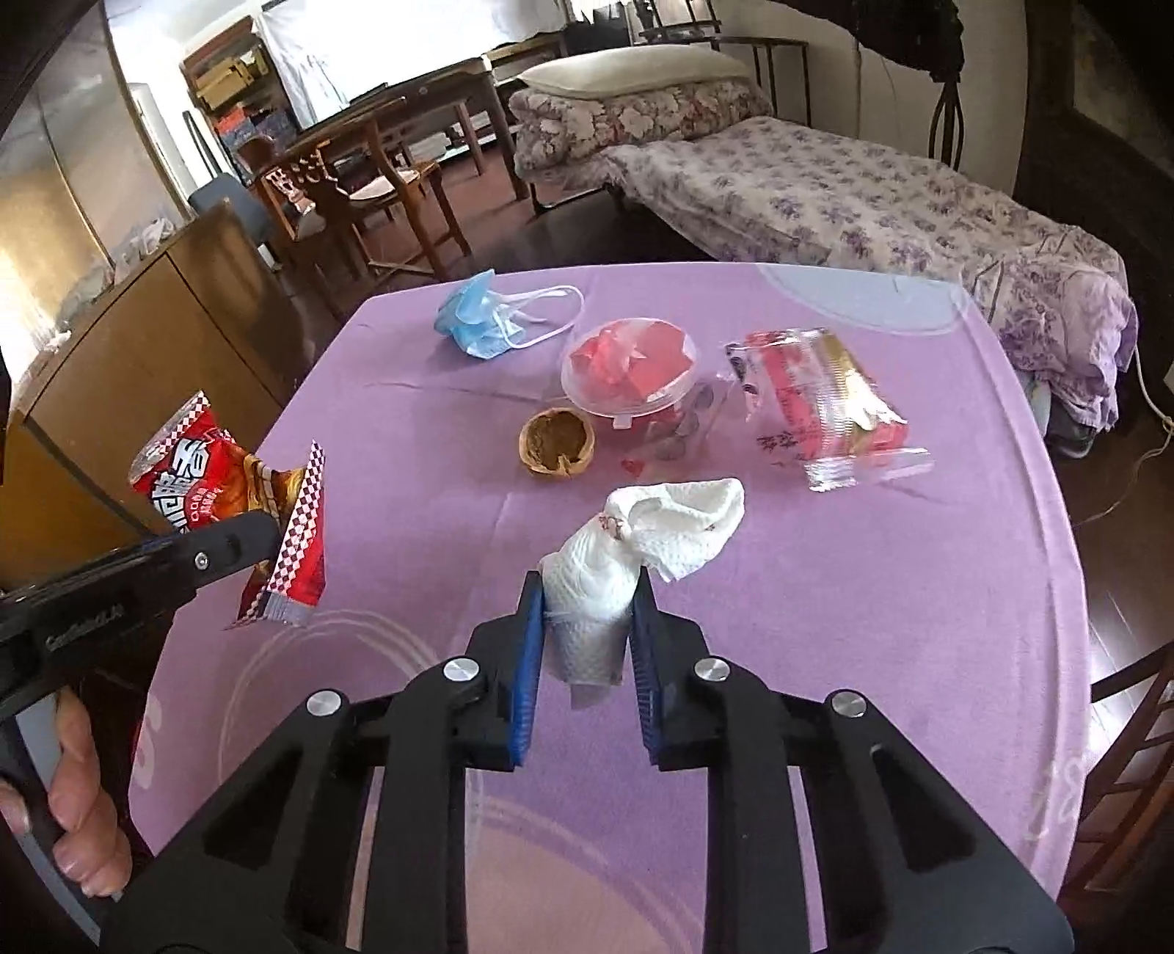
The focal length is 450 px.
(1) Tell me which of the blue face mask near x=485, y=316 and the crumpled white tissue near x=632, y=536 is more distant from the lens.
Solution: the blue face mask
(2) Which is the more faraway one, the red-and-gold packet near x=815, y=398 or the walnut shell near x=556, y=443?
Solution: The walnut shell, by depth.
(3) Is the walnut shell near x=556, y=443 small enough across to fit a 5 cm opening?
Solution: Yes.
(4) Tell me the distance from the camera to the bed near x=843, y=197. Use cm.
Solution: Around 58.0 cm.
